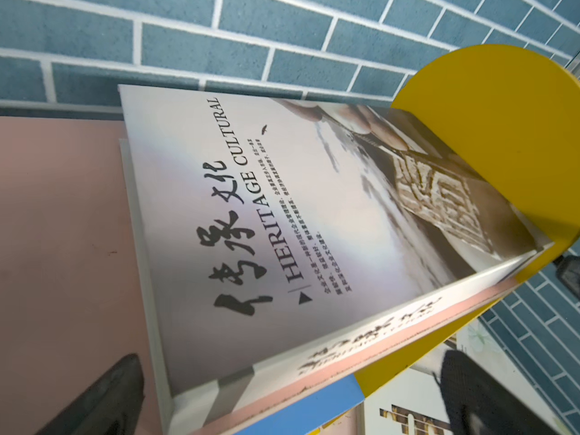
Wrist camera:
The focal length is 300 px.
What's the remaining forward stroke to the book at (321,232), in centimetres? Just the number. 6.7
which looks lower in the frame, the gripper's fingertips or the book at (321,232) the gripper's fingertips
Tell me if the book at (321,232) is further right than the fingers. yes
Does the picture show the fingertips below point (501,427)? no
